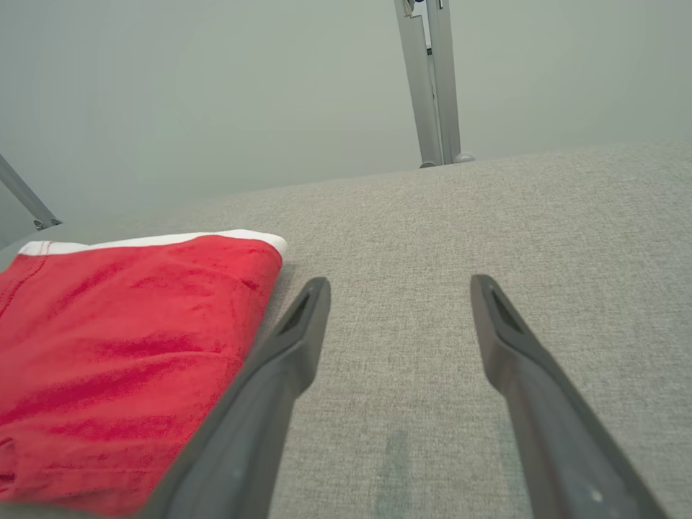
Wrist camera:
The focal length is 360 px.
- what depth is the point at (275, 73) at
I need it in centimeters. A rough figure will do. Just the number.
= 61
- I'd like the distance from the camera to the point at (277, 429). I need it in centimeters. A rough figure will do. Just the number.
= 7
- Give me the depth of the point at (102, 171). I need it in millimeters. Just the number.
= 848
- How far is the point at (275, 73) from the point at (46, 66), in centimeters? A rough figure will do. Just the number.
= 46
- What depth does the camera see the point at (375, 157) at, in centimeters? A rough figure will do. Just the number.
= 67
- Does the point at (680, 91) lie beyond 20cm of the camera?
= Yes.
